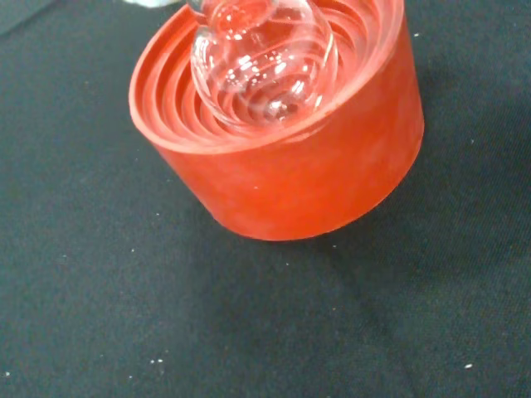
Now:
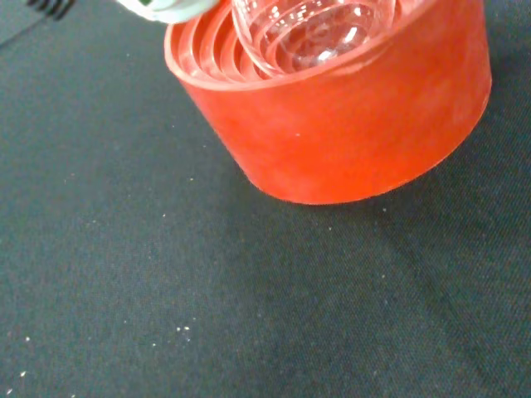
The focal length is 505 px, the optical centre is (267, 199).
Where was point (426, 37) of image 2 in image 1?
[363, 107]
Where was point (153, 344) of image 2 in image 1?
[130, 376]
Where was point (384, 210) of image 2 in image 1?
[334, 246]
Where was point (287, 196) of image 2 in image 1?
[248, 234]
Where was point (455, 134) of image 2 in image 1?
[392, 179]
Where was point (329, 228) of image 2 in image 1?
[287, 263]
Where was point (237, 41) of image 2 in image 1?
[196, 93]
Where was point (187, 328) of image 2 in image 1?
[160, 361]
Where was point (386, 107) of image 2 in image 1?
[331, 164]
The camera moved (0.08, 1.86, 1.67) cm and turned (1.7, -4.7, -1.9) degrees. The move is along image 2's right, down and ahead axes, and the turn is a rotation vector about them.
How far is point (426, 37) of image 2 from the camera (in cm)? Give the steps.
Match in image 1: (363, 107)
Lens distortion: small
Corrected for the turn = (363, 107) rotated by (-1.7, 4.7, 1.9) degrees = (409, 125)
Parallax in y = 125 - 37 = 88 px
Pixels from centre = 125 - 199 = -74 px
Depth = (focal length * move down - pixels from centre * move ahead) / parallax = (505 * 1.86 - (-74) * 1.67) / 88 = (939.3 - (-123.58)) / 88 = 1062.88 / 88 = 12.1 cm
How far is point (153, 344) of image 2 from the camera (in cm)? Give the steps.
Match in image 1: (130, 376)
Lens distortion: small
Corrected for the turn = (130, 376) rotated by (-1.7, 4.7, 1.9) degrees = (166, 385)
Parallax in y = 385 - 344 = 41 px
Pixels from centre = 385 - 199 = 186 px
Depth = (focal length * move down - pixels from centre * move ahead) / parallax = (505 * 1.86 - 186 * 1.67) / 41 = (939.3 - 310.62) / 41 = 628.68 / 41 = 15.3 cm
